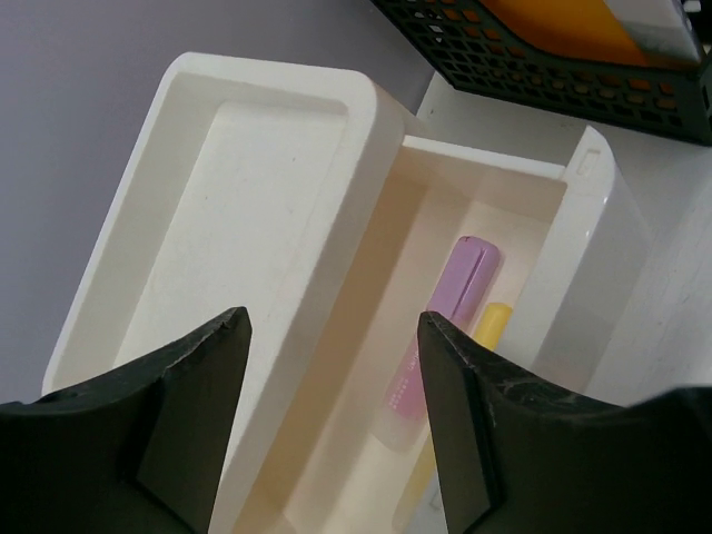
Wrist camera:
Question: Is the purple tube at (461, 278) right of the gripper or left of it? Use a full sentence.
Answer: To center on the purple tube at (461, 278), the arm must translate right.

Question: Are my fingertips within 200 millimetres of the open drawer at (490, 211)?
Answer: yes

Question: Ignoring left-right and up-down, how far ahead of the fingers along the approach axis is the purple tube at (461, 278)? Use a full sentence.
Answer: For the fingertips to be even with the purple tube at (461, 278), the arm must advance 0.056 metres.

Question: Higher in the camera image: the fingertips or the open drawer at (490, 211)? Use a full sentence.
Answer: The open drawer at (490, 211) is higher in the camera image.

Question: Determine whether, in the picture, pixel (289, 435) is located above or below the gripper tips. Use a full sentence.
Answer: Pixel (289, 435) appears below the gripper tips in the picture.

